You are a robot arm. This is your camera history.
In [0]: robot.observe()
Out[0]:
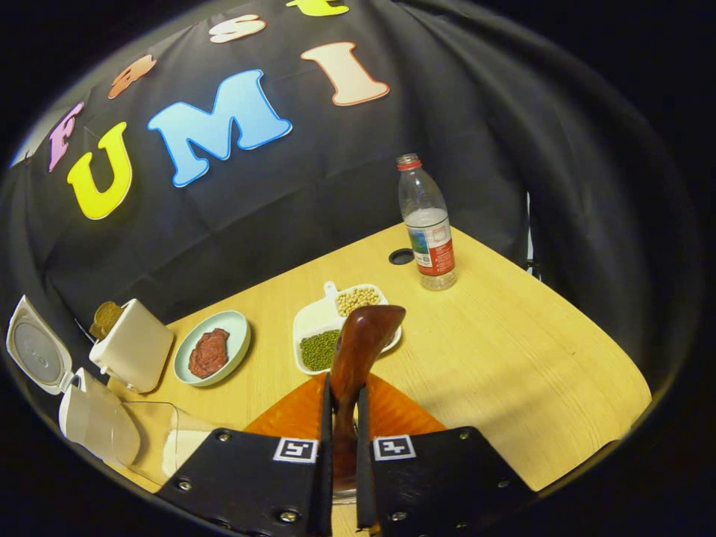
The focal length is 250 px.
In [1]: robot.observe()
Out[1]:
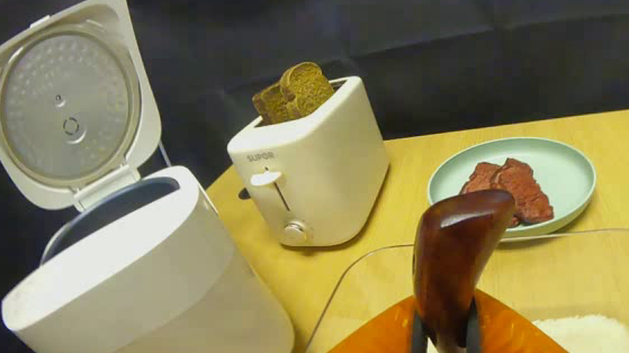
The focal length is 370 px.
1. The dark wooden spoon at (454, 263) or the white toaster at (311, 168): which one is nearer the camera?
the dark wooden spoon
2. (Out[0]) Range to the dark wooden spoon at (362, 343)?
9.6cm
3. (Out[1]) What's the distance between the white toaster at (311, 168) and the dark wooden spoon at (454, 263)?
30.1cm
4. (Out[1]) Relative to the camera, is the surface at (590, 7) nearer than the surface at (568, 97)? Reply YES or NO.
YES
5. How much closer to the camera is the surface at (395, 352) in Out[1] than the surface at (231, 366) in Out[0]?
22.3cm
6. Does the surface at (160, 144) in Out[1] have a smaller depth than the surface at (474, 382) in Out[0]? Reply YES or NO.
NO
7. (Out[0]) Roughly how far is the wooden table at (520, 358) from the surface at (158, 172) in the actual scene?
85.3cm
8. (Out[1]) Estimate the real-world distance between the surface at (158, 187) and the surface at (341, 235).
22.8cm
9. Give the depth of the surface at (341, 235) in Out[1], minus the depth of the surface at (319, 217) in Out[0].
-16.5cm
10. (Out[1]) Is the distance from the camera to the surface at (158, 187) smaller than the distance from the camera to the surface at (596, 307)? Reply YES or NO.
NO
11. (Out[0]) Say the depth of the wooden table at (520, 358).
19.9cm
